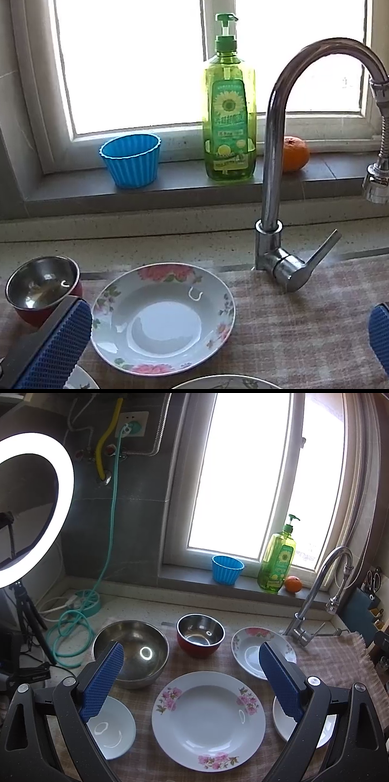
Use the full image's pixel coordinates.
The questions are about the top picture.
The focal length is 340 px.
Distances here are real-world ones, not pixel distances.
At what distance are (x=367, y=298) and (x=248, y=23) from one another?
538 mm

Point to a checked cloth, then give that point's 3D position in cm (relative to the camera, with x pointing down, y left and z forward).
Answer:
[336, 341], at (17.7, -16.8, 35.2)

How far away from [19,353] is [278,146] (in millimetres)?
346

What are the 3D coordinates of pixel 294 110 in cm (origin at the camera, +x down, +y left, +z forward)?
(-18.7, -21.7, 70.6)

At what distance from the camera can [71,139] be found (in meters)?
0.673

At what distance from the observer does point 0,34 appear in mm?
499

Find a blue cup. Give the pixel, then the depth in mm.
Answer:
[131,161], 563 mm

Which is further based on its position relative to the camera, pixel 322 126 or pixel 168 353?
pixel 322 126

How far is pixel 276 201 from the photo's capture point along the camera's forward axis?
41.7 cm

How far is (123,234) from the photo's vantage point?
619mm

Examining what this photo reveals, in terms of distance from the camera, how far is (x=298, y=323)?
1.258ft

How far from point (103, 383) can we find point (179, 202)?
1.126ft

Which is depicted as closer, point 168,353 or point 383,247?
point 168,353

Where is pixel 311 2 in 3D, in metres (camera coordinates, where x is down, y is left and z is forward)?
(-0.392, -0.226, 0.571)

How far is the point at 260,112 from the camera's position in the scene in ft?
2.189

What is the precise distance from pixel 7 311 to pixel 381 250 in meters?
0.617

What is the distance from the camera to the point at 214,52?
1.937 feet

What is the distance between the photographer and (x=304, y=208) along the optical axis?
588mm

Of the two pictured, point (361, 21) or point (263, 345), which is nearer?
point (263, 345)

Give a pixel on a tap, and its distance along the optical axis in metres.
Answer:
[273, 174], 0.396 metres
